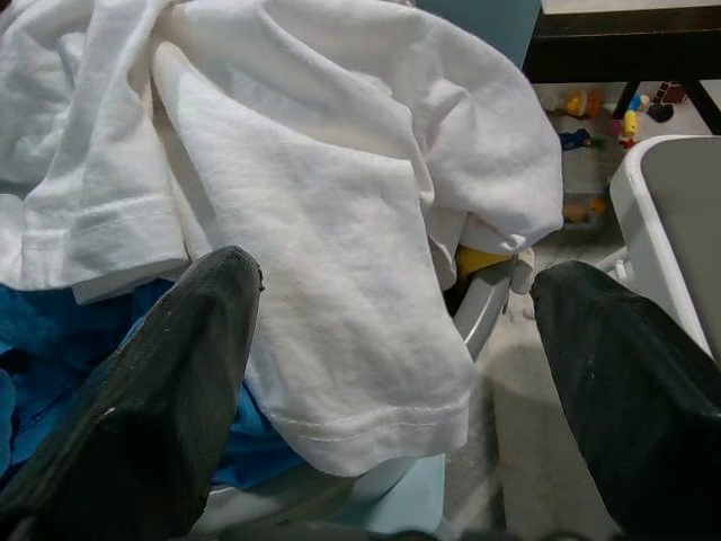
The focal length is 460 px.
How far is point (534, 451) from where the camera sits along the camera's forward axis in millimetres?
727

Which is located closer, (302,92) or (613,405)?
(613,405)

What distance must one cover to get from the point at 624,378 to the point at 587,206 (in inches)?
40.22

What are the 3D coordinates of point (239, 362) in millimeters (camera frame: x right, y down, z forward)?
(-25, 19, 91)

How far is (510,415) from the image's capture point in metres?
0.770

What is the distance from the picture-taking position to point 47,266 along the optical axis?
0.464ft

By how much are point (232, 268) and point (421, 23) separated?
10.1cm

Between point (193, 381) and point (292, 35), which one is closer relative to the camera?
point (193, 381)

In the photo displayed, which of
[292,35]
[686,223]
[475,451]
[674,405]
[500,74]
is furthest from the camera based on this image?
[475,451]

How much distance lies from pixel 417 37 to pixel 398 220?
58 millimetres

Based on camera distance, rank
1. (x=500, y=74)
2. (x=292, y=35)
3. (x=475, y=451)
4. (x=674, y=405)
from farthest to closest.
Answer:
(x=475, y=451)
(x=500, y=74)
(x=292, y=35)
(x=674, y=405)

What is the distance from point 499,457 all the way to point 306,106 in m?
0.731

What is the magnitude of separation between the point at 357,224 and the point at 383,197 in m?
0.012

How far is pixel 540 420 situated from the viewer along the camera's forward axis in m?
0.756

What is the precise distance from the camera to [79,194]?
136 mm

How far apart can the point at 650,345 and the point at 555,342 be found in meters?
0.028

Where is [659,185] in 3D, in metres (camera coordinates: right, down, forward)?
(0.273, -0.075, 0.415)

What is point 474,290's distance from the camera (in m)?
0.211

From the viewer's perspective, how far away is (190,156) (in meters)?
0.133

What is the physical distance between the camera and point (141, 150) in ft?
0.431

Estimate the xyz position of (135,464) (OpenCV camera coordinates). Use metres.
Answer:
(-0.030, 0.026, 0.059)

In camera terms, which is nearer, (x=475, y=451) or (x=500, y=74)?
(x=500, y=74)

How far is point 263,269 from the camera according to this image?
0.129 metres
